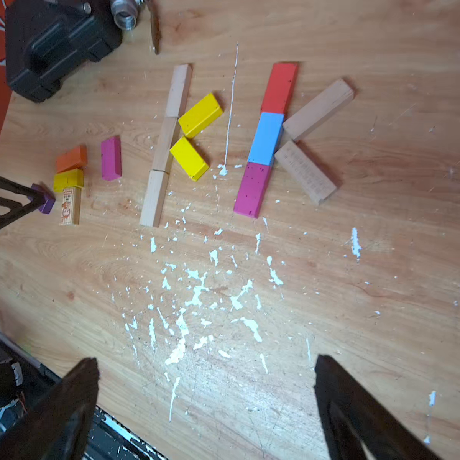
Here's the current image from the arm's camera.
Question: From the camera's view, to sweep the red block @ (283,77) away from the gripper, do you sweep to the left?
Options: no | yes
Answer: no

Question: If the picture were flipped upside down, would the red block @ (283,77) be below the pale wood block @ (316,184)?
Options: yes | no
Answer: yes

